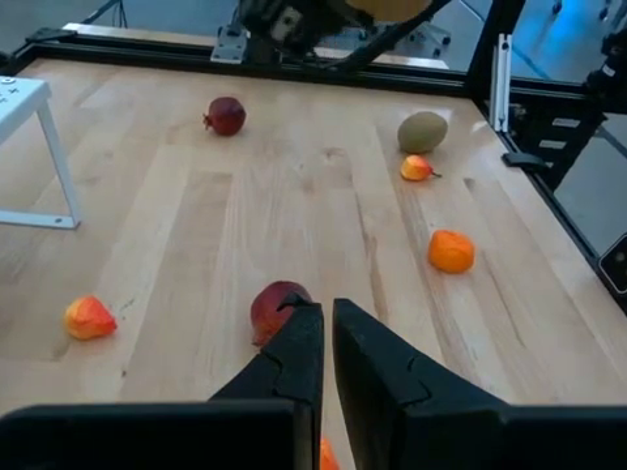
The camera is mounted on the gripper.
Query: Which of the two, point x=593, y=389 or point x=160, y=109, is further from the camera?
Result: point x=160, y=109
Query: Give me the depth of point x=122, y=184. Give it in centimeters. Leave out the unit.
Result: 44.1
Query: Range to point x=67, y=110? Give it in centimeters. Leave out the unit.
Result: 54.0
Query: Quick one: depth of point x=512, y=21? Give it in centimeters. Leave out the unit.
Result: 65.8
